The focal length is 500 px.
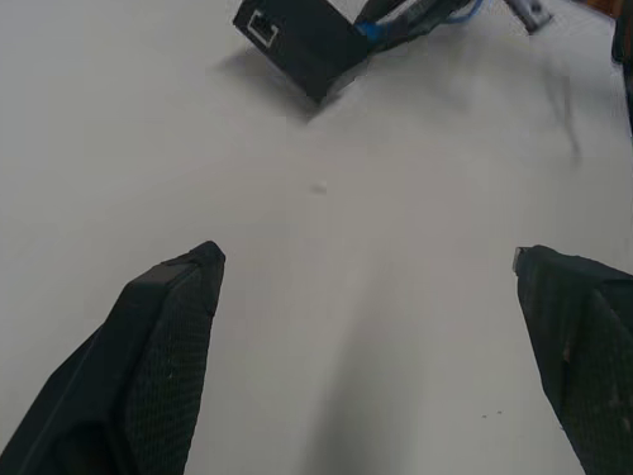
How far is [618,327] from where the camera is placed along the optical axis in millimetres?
66

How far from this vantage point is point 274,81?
25.6 centimetres

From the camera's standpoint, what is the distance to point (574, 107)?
0.350 meters

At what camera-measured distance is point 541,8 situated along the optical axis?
0.261m

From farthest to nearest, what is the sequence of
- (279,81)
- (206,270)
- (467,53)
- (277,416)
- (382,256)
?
1. (467,53)
2. (279,81)
3. (382,256)
4. (277,416)
5. (206,270)

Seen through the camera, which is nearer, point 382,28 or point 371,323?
point 371,323

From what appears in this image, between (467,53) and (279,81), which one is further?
(467,53)

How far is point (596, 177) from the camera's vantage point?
296 mm

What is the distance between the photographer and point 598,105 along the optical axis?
36.8cm

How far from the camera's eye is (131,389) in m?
0.061

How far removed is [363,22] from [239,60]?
0.074 meters

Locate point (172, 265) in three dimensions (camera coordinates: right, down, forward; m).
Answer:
(-0.026, 0.005, 0.090)

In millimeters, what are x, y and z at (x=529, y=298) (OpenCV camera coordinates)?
(41, 12, 95)

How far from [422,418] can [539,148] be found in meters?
0.204

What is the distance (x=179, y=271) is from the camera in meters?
0.085

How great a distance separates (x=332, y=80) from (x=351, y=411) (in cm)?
15.3

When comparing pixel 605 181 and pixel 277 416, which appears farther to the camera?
pixel 605 181

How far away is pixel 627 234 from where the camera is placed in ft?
0.878

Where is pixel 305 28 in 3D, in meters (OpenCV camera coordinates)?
(-0.005, -0.102, 0.239)

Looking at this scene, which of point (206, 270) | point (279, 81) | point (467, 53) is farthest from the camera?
point (467, 53)

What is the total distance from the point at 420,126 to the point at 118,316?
9.05 inches
